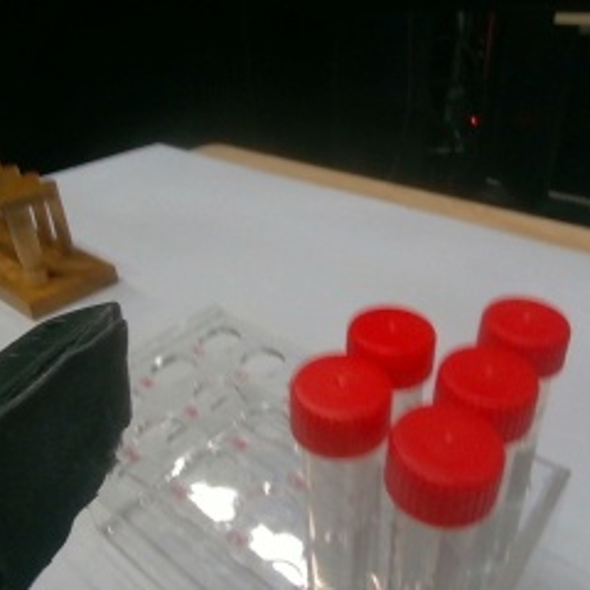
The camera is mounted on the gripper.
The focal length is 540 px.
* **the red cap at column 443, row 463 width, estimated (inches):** 0.7
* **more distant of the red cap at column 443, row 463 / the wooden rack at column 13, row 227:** wooden rack
